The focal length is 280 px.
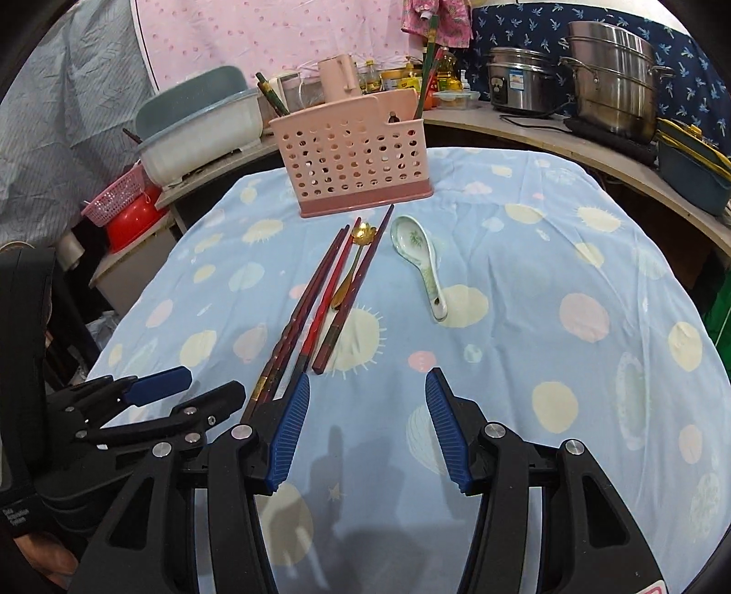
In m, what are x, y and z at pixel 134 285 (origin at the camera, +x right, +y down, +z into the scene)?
(-0.711, -0.067, 0.645)

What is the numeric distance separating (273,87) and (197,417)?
0.980 metres

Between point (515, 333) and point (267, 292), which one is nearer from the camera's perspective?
point (515, 333)

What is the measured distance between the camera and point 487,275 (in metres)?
0.225

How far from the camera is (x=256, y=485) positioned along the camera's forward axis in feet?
0.204

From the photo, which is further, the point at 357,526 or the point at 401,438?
the point at 401,438

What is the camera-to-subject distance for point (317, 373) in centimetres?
19.0

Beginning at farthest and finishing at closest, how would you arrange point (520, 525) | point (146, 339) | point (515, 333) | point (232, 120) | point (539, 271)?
1. point (232, 120)
2. point (146, 339)
3. point (539, 271)
4. point (515, 333)
5. point (520, 525)

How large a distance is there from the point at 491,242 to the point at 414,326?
0.124m

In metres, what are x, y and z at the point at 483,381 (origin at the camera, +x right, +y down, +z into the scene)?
(0.072, 0.046, 0.162)

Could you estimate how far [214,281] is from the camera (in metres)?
0.306

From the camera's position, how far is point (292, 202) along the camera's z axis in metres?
0.424

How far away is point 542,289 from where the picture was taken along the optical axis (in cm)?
20.0

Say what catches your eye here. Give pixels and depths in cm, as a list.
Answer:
- holder (357, 162): 31.6 cm

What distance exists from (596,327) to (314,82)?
3.982ft

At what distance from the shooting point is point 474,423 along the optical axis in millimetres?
81

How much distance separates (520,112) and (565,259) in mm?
835

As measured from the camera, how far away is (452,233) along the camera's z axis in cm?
27.7
